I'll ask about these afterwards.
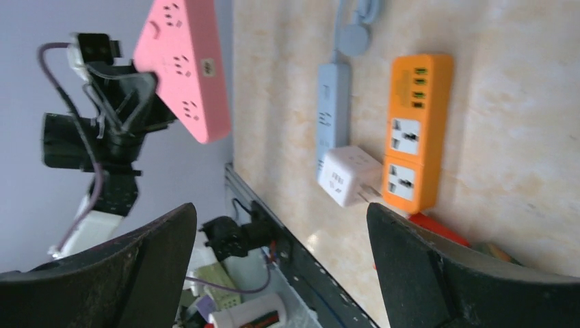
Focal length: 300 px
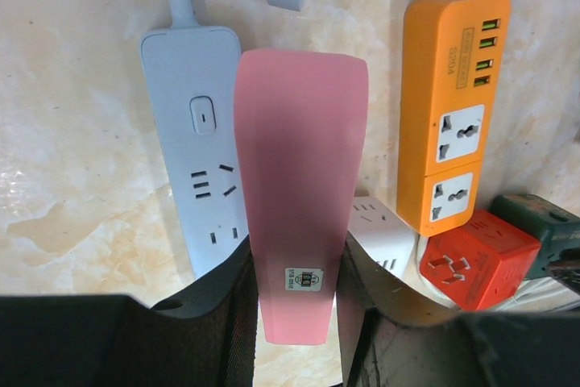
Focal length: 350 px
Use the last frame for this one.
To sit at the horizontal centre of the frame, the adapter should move left.
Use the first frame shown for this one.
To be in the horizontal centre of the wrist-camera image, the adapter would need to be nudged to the left.
